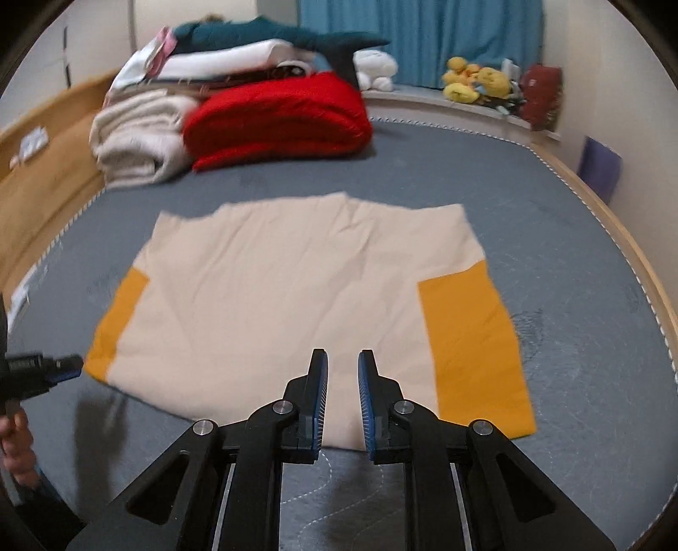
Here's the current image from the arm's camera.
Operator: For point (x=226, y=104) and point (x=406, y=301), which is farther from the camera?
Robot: Point (x=226, y=104), by depth.
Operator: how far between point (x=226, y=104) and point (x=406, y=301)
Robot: ~27.0 in
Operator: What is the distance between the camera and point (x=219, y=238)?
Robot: About 16.3 in.
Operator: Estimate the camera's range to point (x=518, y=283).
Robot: It's roughly 14.1 in from the lens.
